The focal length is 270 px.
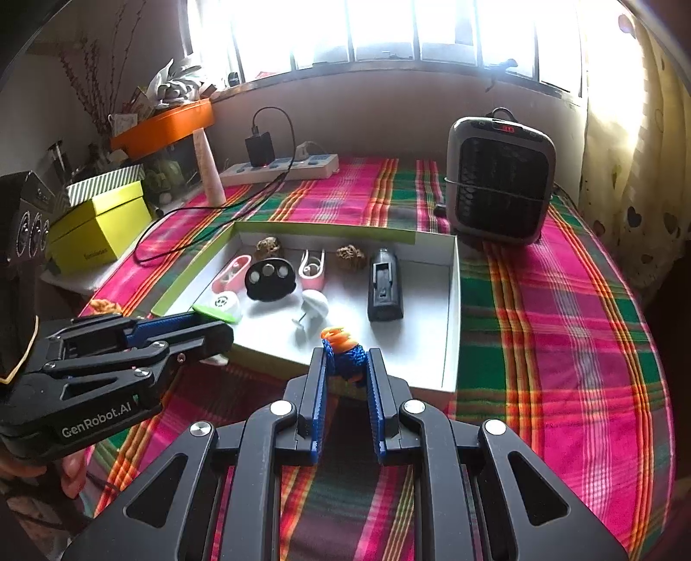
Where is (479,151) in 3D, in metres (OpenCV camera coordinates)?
(0.129, -0.131, 0.204)

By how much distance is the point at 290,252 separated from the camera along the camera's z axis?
0.922ft

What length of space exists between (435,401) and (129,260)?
478 millimetres

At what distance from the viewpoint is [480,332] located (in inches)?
7.29

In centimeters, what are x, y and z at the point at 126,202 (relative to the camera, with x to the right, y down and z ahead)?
(-42.0, -16.9, 36.7)

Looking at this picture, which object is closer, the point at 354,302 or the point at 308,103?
the point at 354,302

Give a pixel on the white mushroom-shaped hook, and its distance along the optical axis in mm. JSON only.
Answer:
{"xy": [312, 307], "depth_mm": 201}

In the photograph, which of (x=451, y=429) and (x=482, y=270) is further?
(x=482, y=270)

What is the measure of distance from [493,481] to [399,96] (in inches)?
23.85

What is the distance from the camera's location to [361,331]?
7.83 inches

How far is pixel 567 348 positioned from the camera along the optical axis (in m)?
0.157

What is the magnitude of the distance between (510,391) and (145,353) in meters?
0.213

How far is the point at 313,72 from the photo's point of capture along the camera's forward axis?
0.440 metres

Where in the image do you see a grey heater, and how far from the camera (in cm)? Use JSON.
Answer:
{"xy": [499, 179], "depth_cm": 21.0}

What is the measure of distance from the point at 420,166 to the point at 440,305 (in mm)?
355

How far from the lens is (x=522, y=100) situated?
1.183ft

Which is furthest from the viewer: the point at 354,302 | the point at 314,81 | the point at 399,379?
the point at 314,81

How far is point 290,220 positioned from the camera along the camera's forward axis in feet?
1.102

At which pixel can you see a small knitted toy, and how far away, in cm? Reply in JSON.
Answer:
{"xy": [345, 351], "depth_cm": 11.3}

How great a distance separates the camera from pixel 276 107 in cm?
50.0
